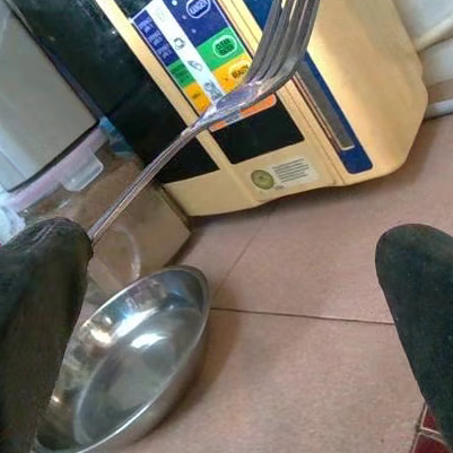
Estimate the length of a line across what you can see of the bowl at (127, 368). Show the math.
Actual size ≈ 14.2 cm
Edges: (96, 452), (165, 269)
Size in pixels = √((165 − 96)² + (452 − 269)²) = 196 px
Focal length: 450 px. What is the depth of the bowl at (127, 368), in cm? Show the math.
Distance = focal length × actual size / size in pixels = 450 × 14.2 / 196 = 32.6 cm
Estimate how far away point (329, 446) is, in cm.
20.1
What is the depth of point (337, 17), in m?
0.27
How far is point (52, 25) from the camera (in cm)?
37.2
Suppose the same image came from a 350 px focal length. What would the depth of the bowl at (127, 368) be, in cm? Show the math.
Distance = focal length × actual size / size in pixels = 350 × 14.2 / 196 = 25.4 cm
